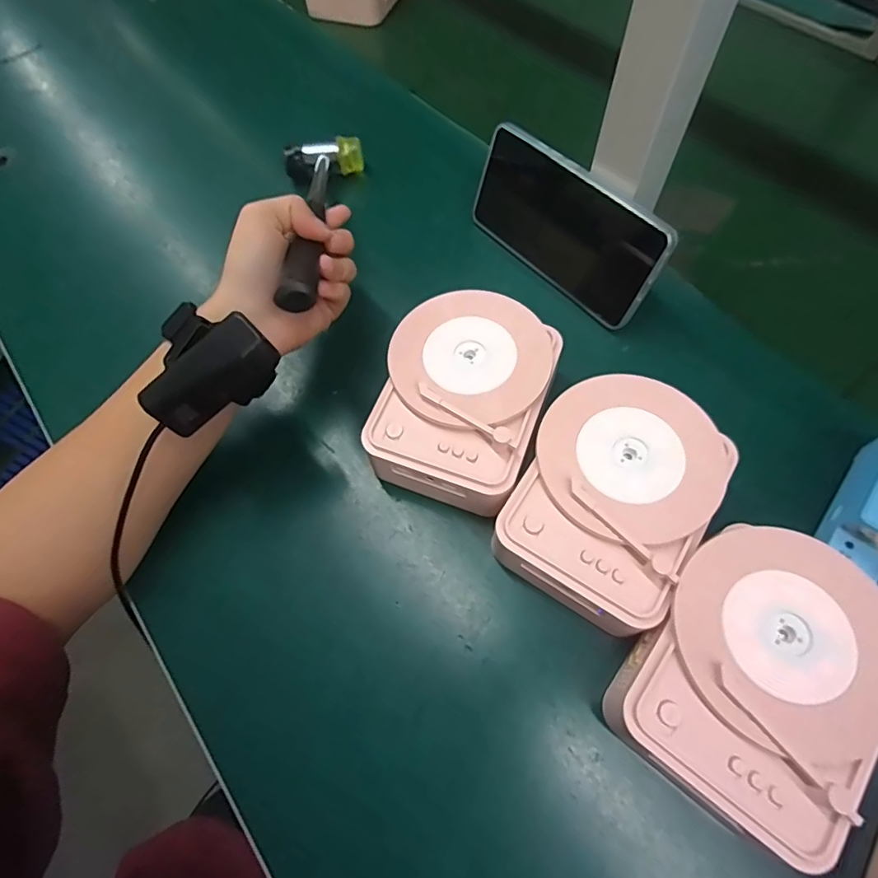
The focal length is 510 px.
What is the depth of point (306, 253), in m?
0.356
